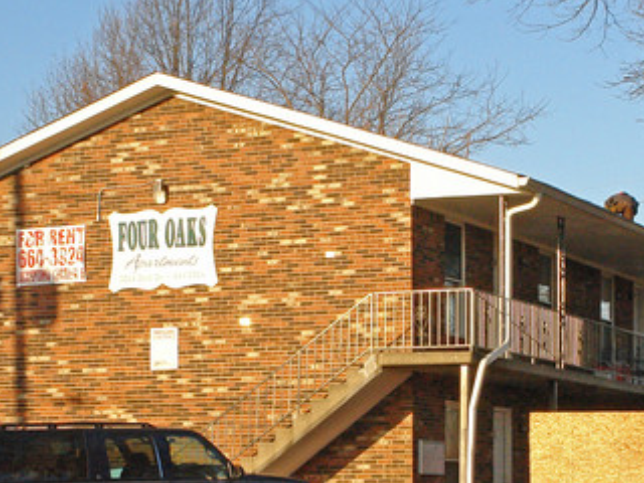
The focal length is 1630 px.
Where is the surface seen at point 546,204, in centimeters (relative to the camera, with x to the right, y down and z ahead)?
(362, -60, 2630)

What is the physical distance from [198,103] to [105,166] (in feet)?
6.86

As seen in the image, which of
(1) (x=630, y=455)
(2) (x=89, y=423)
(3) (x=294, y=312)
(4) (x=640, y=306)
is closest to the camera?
(2) (x=89, y=423)

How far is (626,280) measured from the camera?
36421mm

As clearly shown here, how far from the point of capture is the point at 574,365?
28.8m

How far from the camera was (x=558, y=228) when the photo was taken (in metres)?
28.2

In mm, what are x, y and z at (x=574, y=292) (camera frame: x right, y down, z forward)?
(5086, 1034, 32728)

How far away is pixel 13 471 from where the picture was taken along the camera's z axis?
17.5 metres

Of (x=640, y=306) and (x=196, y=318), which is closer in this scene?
(x=196, y=318)

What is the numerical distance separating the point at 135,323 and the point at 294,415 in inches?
173

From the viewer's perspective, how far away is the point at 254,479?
20.3 m

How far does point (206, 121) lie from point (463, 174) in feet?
16.5

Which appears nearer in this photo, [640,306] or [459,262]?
[459,262]

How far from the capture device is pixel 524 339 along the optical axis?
2691 cm

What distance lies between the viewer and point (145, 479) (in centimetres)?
1887

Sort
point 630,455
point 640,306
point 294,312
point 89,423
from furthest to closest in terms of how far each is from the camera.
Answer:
point 640,306, point 294,312, point 630,455, point 89,423

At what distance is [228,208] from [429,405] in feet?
15.8

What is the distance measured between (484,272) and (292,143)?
14.5ft

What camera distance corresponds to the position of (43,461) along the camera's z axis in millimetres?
17880

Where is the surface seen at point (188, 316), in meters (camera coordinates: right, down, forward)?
(-2.31, 1.30, 27.99)

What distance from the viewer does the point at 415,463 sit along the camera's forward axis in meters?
26.1

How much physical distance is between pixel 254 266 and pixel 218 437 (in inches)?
116

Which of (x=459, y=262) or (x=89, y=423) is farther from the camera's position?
(x=459, y=262)
